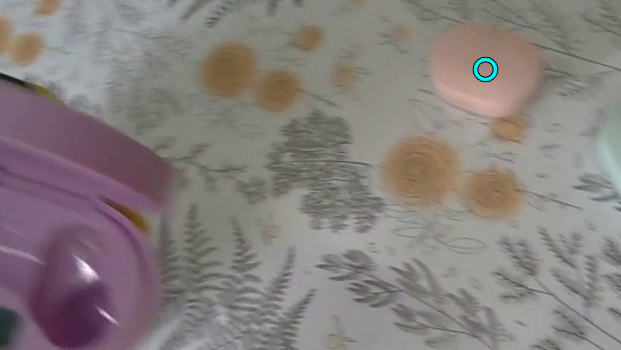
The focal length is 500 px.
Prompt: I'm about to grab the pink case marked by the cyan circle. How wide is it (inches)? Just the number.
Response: 2.3

